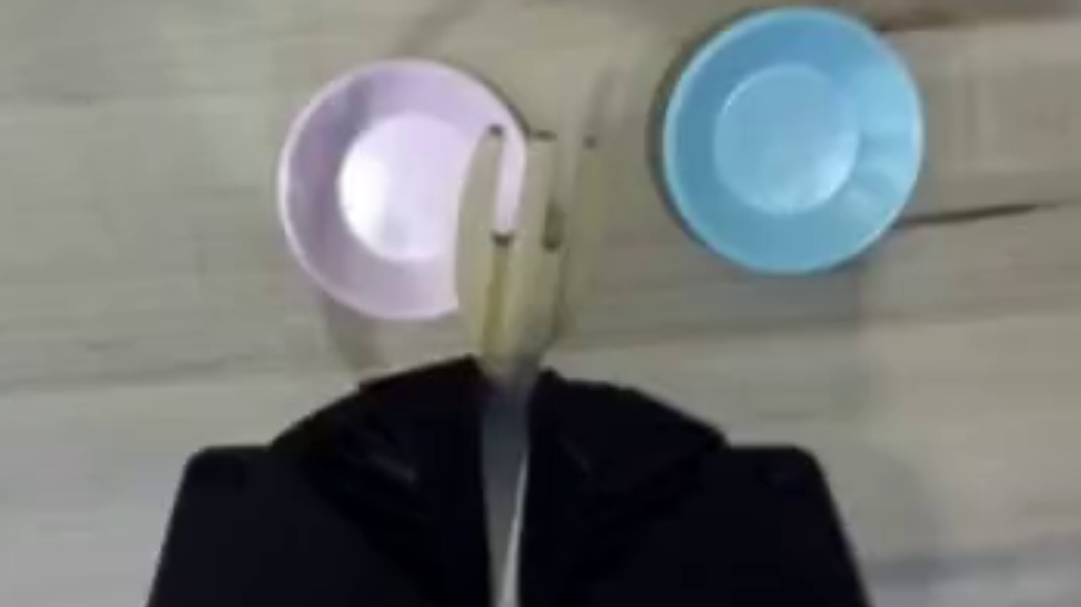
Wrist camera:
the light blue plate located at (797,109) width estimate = 0.078 m.
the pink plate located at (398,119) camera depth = 0.347 m.
